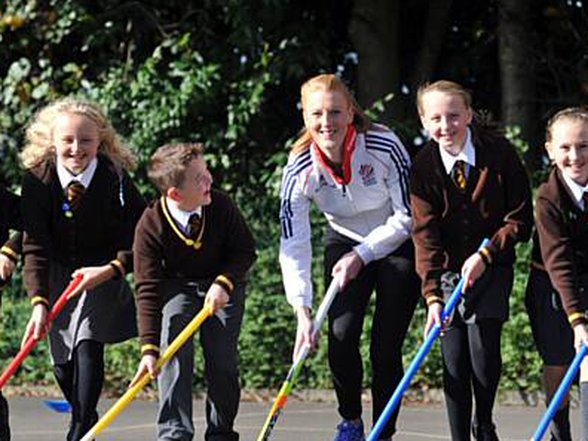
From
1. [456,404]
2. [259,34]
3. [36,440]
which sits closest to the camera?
[456,404]

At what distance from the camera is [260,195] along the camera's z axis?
969 inches

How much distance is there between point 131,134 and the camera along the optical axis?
81.7 feet

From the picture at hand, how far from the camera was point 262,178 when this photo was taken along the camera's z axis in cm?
2435

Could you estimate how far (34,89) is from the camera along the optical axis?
25518mm

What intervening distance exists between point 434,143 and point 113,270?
140 centimetres

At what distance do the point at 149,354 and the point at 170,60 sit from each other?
1376 centimetres

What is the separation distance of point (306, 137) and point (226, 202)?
18.5 inches

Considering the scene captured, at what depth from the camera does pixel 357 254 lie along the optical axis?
12240 mm

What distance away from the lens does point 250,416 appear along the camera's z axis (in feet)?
62.4

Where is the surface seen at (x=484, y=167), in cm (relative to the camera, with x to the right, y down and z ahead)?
(75, -21, 1201)

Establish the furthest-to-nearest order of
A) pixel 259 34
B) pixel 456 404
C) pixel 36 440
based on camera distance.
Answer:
pixel 259 34 > pixel 36 440 > pixel 456 404

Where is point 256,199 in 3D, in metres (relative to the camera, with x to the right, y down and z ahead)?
(-0.30, -0.16, 23.89)

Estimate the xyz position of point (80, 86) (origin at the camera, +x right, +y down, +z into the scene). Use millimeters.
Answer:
(-1800, -1129, 25672)

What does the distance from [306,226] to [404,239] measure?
534 millimetres

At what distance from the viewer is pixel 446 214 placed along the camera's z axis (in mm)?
12114

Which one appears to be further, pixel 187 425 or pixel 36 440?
pixel 36 440

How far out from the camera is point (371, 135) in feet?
41.0

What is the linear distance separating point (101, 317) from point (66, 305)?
7.7 inches

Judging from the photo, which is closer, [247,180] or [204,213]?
[204,213]

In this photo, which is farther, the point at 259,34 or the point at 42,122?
the point at 259,34

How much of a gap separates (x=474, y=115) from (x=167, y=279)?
56.8 inches

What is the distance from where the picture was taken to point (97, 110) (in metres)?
12.9
